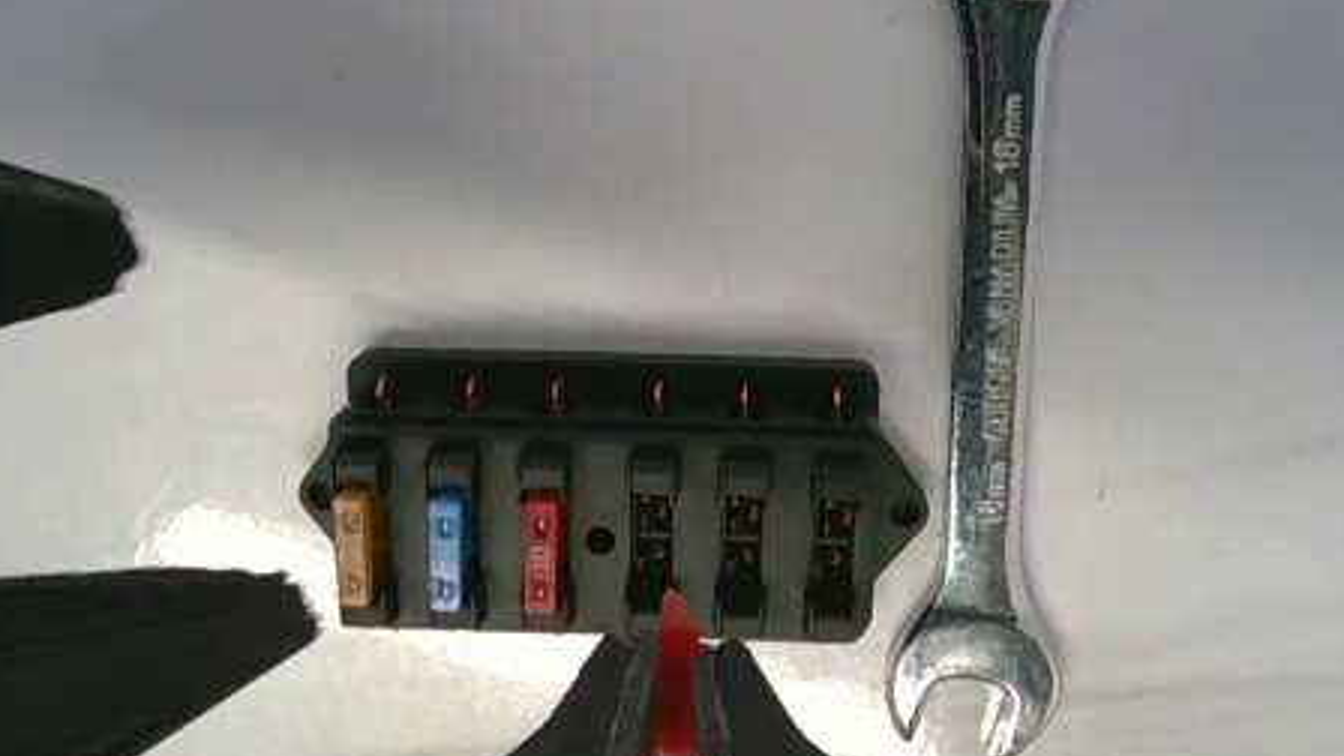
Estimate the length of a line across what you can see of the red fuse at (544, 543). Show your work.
Physical size ≈ 2.0 cm
Edges: (544, 493), (544, 613)
Size in pixels = 613 - 493 = 120 px
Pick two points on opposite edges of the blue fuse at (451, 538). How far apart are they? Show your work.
Physical size ≈ 2.0 cm
Edges: (451, 490), (451, 613)
Size in pixels = 613 - 490 = 123 px
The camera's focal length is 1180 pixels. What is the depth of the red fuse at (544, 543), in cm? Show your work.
Distance = focal length · physical size / size in pixels = 1180 · 2.0 / 120 = 19.7 cm
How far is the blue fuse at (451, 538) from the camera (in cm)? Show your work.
Distance = focal length · physical size / size in pixels = 1180 · 2.0 / 123 = 19.2 cm
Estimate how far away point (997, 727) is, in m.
0.24
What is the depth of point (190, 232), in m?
0.21
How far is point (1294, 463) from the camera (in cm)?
21.6
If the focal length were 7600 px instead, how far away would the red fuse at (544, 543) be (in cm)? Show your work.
Distance = focal length · physical size / size in pixels = 7600 · 2.0 / 120 = 126.7 cm
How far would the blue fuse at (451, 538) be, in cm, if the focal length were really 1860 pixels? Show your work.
Distance = focal length · physical size / size in pixels = 1860 · 2.0 / 123 = 30.2 cm
